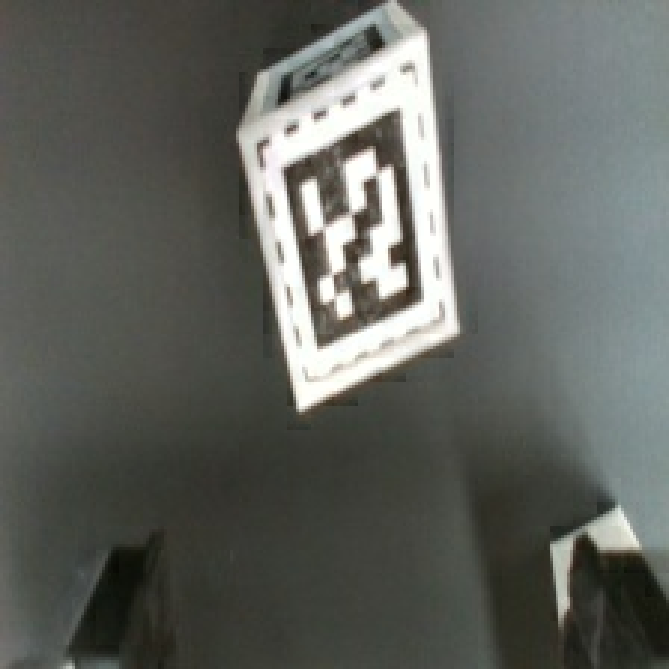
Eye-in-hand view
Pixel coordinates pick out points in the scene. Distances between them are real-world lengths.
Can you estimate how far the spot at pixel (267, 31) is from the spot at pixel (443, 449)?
7.5 cm
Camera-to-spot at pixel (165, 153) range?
10.6 cm
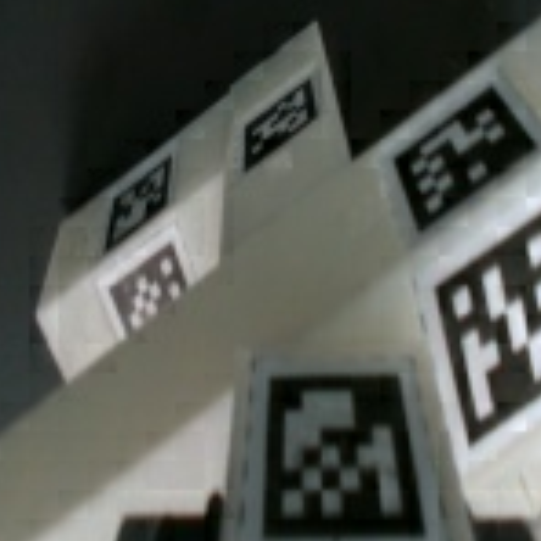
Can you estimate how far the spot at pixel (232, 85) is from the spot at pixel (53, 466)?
9.3 cm
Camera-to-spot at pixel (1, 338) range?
20.9 cm
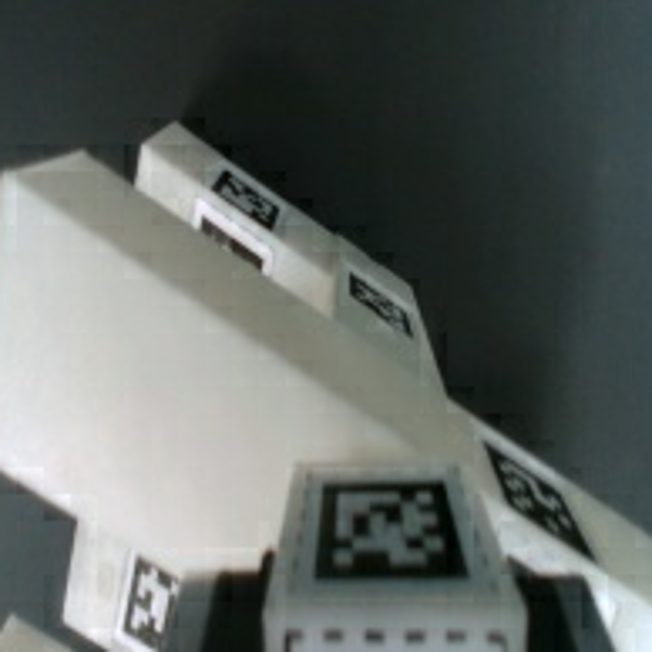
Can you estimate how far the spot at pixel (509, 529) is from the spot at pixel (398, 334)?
5.7 cm
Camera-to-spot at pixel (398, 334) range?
14.9 cm
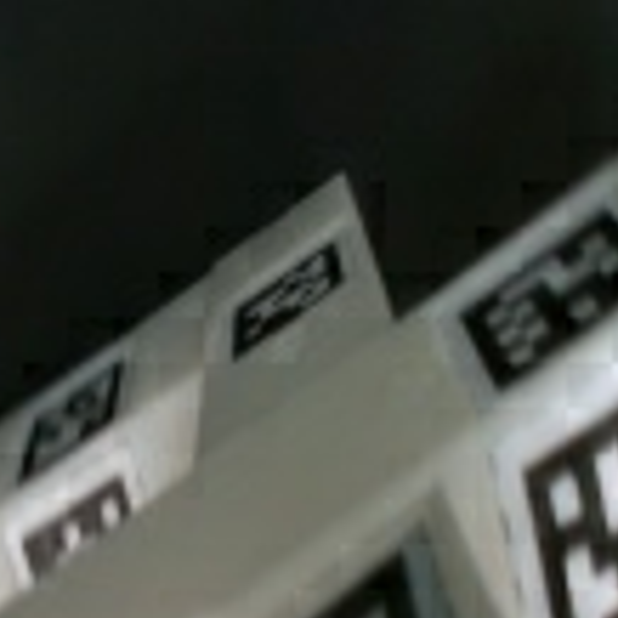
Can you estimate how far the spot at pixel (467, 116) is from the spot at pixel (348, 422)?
8.8 cm
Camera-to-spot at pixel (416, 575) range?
7.9 cm
